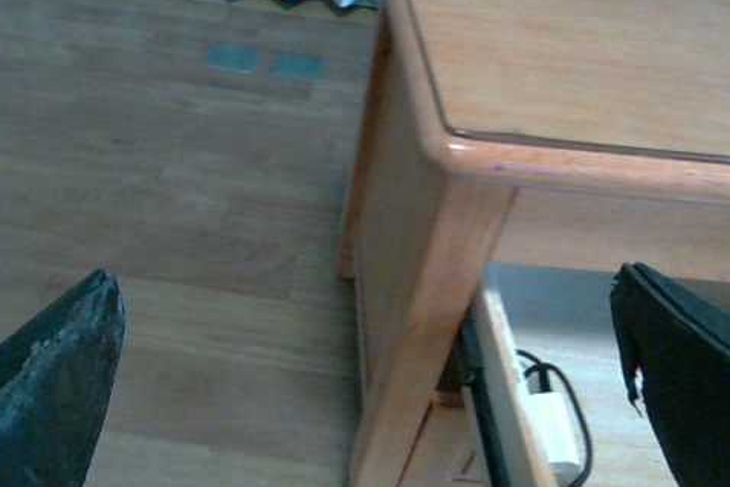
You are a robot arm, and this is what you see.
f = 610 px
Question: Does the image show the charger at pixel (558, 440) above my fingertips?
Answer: No.

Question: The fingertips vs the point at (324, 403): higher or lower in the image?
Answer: The fingertips are higher in the image.

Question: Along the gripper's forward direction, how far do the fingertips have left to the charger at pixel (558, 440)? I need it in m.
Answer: Moving straight along its axis, the tool tip reaches the level of the charger at pixel (558, 440) after 0.149m.

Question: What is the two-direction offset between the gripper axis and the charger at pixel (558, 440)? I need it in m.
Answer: To center the charger at pixel (558, 440) on the tool axis, the gripper moves 0.138m right and 0.247m down.

